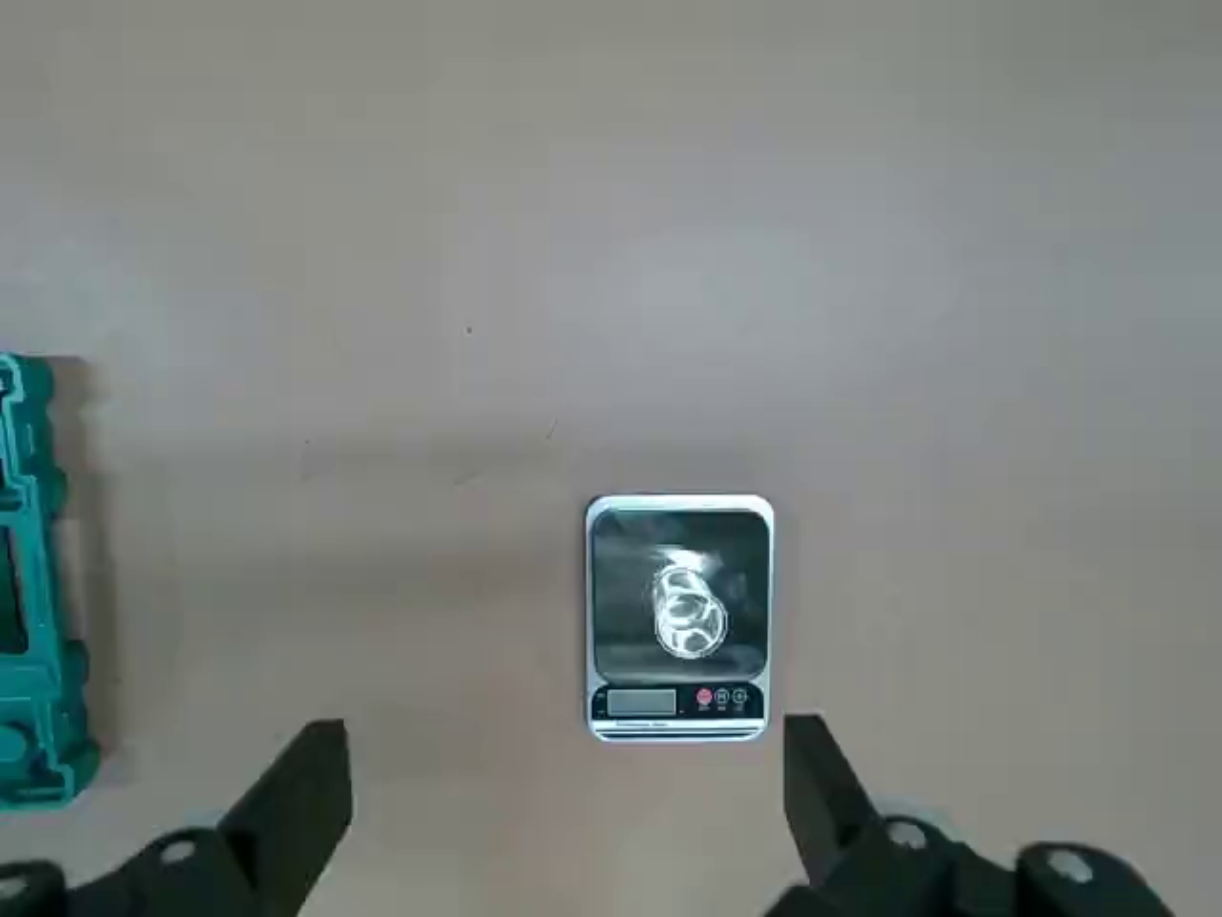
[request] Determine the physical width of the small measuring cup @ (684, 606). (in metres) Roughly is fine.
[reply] roughly 0.05 m
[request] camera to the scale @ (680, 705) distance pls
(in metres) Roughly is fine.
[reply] roughly 0.59 m
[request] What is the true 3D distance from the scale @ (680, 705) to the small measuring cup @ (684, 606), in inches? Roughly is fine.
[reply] roughly 3 in
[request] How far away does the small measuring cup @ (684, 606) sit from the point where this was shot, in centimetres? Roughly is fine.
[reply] roughly 57 cm
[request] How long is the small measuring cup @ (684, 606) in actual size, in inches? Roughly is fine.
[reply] roughly 3 in
